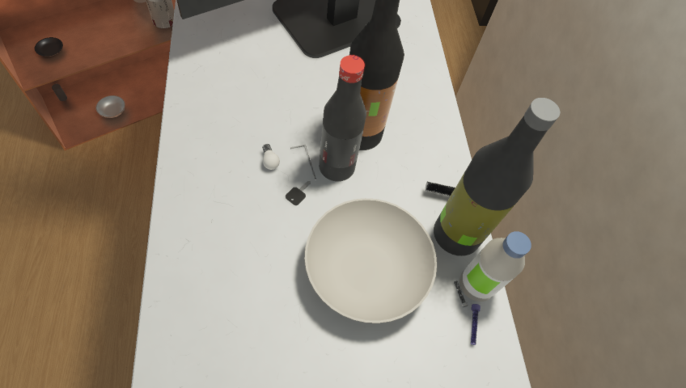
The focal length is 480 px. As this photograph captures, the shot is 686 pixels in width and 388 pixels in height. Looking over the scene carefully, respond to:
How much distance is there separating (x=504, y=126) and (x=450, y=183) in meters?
0.668

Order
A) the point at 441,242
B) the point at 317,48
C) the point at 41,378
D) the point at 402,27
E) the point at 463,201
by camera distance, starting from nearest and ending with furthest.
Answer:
the point at 463,201
the point at 441,242
the point at 317,48
the point at 402,27
the point at 41,378

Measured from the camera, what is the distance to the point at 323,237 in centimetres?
70.0

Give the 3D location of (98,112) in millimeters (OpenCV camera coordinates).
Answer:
(-835, -278, 1650)

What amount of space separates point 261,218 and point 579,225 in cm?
70.4

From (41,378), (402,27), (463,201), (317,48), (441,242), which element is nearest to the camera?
(463,201)

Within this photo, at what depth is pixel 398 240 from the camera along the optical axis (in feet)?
2.368

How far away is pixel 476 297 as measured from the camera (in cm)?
68.6

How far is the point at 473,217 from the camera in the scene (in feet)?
2.064

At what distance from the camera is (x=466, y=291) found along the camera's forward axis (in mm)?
695

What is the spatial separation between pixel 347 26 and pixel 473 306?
57.8 cm

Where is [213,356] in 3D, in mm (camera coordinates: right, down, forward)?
(-168, 212, 630)

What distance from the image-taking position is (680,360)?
2.573 feet

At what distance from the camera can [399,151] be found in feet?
2.682

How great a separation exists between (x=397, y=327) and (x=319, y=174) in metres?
0.270

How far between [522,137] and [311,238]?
311 mm

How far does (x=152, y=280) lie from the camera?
0.672 metres

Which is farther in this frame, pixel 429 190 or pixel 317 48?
pixel 317 48

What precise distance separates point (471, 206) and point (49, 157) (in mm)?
1491

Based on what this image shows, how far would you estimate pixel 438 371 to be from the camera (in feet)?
2.121

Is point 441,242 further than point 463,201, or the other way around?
point 441,242

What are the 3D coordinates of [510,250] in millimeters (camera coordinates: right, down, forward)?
(201, 68, 579)

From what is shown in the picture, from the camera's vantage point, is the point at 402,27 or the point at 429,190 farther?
the point at 402,27
